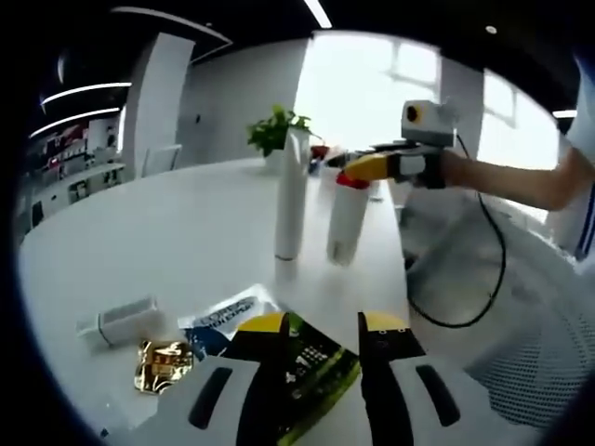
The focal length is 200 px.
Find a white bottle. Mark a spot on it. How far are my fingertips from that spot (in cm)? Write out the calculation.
Where the fingertips would meet: at (312, 305), depth ≈ 12.4 cm
White bottle: at (350, 204), depth ≈ 22.9 cm
Forward = object depth - fingertip depth = 22.9 - 12.4 = 10.5 cm
Right of the fingertips ≈ 4.2 cm
Down from the fingertips ≈ -7.9 cm
Distance = sqrt(forward^2 + right^2 + down^2) = sqrt(10.5^2 + 4.2^2 + (-7.9)^2) = 13.8 cm
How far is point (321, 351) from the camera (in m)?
0.16
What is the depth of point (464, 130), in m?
1.70
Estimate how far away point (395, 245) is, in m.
0.40
